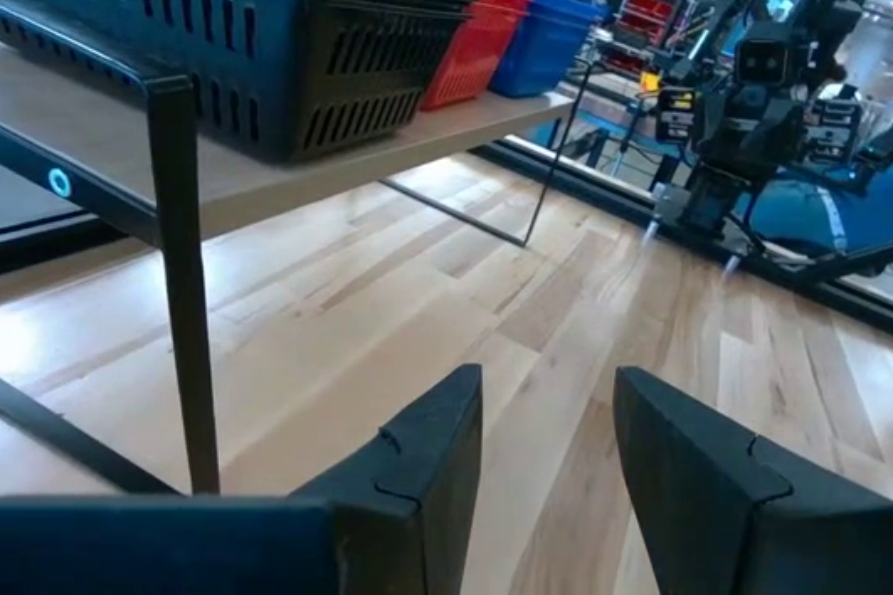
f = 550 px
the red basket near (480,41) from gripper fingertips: 24.9 centimeters
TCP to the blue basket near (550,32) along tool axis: 31.9 centimeters
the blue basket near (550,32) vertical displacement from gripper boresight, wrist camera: up: 10.0 centimeters
